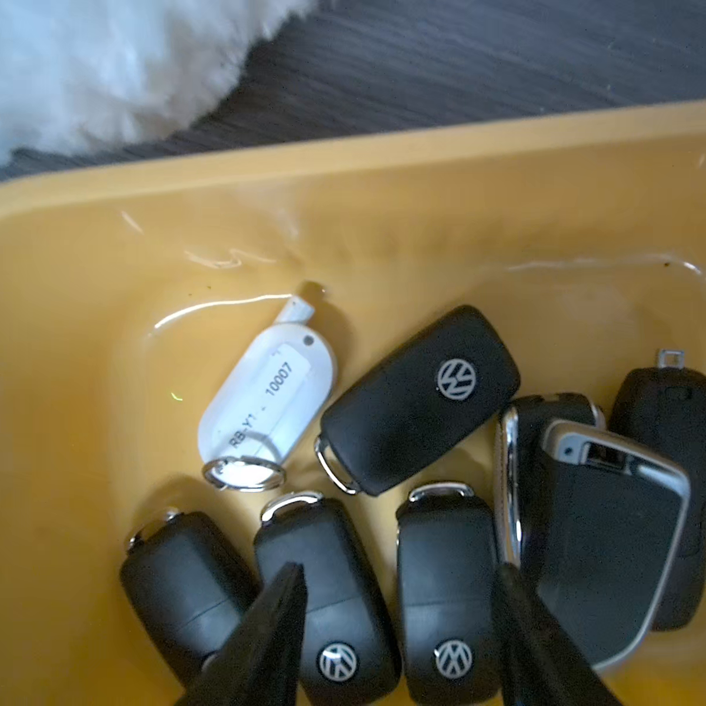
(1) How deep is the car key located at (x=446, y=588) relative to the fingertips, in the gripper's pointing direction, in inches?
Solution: 0.6
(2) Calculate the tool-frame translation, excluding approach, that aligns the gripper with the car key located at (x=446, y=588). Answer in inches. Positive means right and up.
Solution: [0.4, -1.0]
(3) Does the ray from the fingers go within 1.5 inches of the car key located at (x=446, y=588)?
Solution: yep
